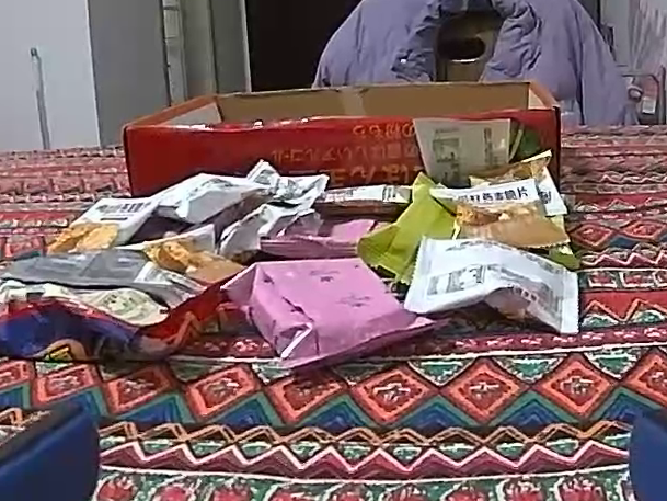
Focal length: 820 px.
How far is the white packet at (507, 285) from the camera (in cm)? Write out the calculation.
Actual size ≈ 8.1 cm
Opposite edges: (414, 272), (578, 295)
Size in pixels = √((578 − 414)² + (295 − 272)²) = 166 px
Distance = focal length × actual size / size in pixels = 820 × 8.1 / 166 = 40.0 cm
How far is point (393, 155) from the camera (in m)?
0.580
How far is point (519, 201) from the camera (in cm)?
46.5
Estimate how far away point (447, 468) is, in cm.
25.1
